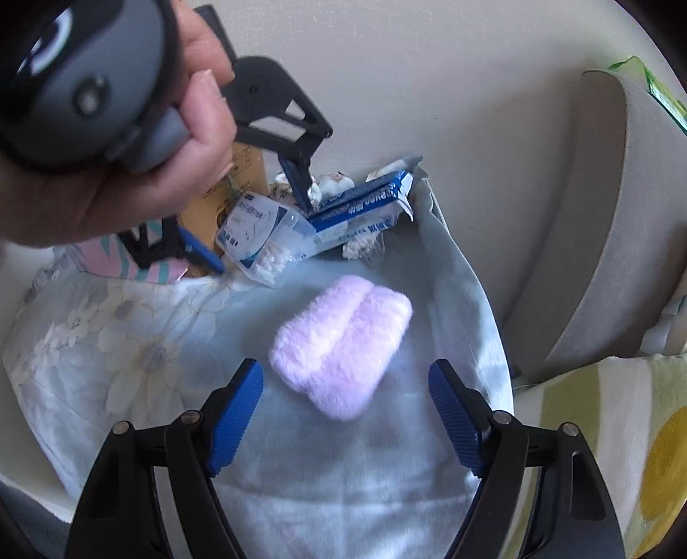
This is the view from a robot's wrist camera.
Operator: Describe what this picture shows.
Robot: A fluffy pale purple item lies on a light blue cloth with flowers on it, between the jaws of a gripper, with small packages behind it and a hand holding another dark device at the upper left.
Operator: Depth estimate for the spot at pixel (x=205, y=346), please. Roughly is fine. Reply in plain English.
Robot: Seen from the camera, the spot at pixel (x=205, y=346) lies at a depth of 159 millimeters.
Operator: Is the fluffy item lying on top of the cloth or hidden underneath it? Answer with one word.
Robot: On
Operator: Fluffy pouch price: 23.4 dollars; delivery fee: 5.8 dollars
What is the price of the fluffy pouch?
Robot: 23.4 dollars
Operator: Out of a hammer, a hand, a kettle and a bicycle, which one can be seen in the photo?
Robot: Hand
